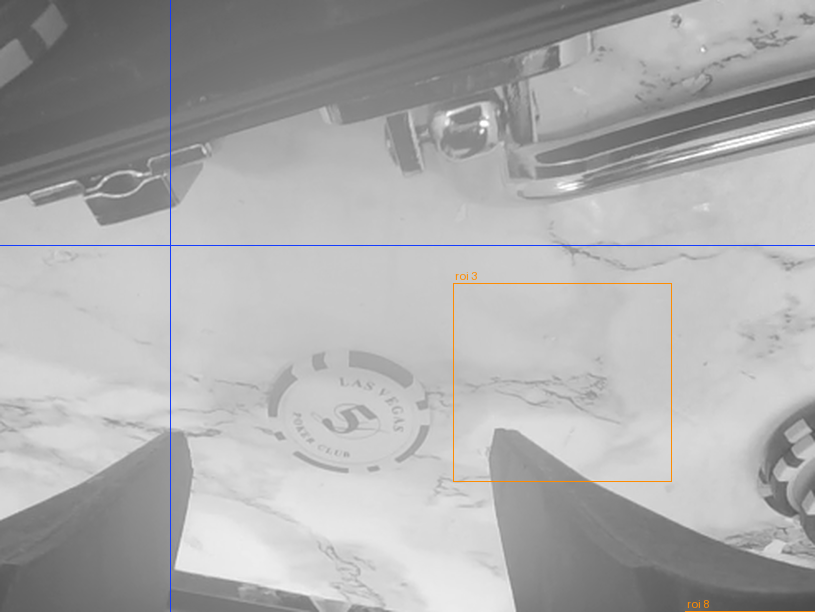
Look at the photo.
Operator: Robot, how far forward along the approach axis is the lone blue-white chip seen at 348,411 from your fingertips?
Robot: 1.2 centimetres.
